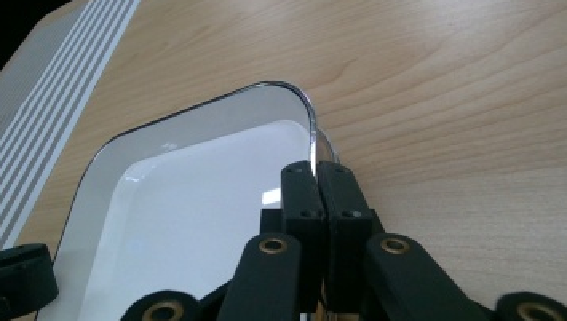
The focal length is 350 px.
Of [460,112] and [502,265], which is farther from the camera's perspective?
[460,112]

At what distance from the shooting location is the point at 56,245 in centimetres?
24.4

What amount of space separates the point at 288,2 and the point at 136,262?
213 millimetres

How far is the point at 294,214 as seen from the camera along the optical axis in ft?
0.255

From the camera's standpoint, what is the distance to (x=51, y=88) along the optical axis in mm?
416

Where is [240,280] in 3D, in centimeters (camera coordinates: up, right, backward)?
(-2.1, -0.7, -6.0)

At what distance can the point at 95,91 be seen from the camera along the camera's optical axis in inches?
13.85

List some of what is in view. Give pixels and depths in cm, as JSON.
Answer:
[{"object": "tray", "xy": [186, 217], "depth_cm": 18.6}]

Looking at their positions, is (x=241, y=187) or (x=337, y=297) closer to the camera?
(x=337, y=297)

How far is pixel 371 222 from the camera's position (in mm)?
75

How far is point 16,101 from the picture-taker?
0.453 metres

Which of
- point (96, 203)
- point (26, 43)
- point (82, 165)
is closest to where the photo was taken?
point (96, 203)

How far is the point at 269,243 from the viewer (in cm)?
7.2

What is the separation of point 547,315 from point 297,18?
9.38 inches

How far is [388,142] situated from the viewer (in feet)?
0.534

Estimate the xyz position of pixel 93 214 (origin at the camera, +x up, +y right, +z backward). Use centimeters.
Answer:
(-3.2, -11.0, -20.1)

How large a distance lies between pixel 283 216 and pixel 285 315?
2.9 centimetres

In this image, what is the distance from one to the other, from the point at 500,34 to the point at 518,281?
117mm
